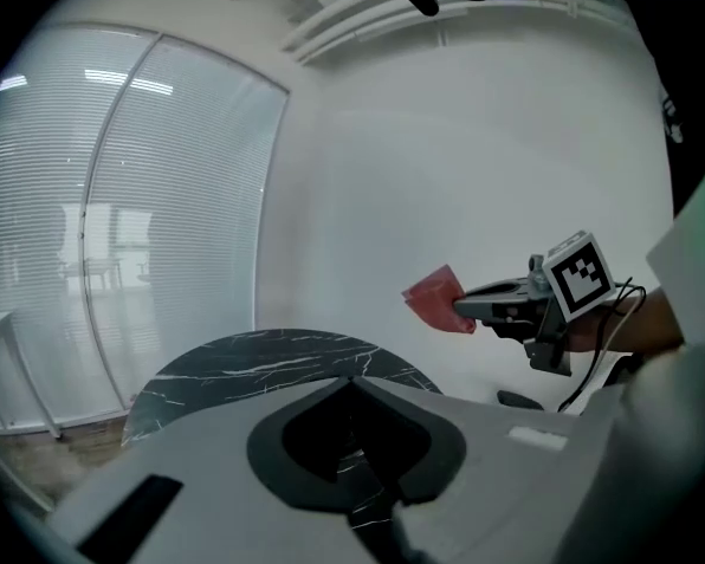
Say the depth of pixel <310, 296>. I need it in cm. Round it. 129 centimeters
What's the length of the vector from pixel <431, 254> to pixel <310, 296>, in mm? 870 millimeters
